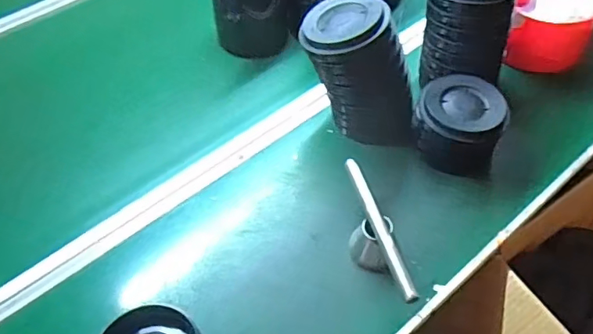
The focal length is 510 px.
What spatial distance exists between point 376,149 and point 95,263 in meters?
0.424

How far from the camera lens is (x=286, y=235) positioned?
0.685m

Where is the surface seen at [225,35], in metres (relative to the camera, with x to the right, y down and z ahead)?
(-0.129, -0.239, 0.932)

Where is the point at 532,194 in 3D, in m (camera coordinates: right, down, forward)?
(0.341, 0.039, 0.739)

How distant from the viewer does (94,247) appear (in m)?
0.675

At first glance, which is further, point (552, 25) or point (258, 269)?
point (552, 25)

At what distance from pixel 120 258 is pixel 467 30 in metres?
0.585

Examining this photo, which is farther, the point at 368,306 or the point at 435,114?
the point at 435,114

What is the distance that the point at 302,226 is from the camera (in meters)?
0.692

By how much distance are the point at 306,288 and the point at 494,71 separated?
17.45 inches

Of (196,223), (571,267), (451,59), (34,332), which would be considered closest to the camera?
(34,332)

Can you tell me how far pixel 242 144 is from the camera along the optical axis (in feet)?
2.558

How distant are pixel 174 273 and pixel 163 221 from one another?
83 millimetres

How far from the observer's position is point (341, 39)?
2.212 feet

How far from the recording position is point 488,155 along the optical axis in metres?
0.736

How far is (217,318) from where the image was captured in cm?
61.4

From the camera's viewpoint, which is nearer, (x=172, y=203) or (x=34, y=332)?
(x=34, y=332)

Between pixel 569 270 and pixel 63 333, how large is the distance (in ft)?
2.576

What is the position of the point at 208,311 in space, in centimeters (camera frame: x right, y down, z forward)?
(-10.7, 17.5, 62.0)

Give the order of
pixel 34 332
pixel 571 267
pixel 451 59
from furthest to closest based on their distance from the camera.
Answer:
1. pixel 571 267
2. pixel 451 59
3. pixel 34 332

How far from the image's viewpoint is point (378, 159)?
742 mm

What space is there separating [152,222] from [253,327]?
21.2 centimetres

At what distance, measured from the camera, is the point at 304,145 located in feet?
2.549
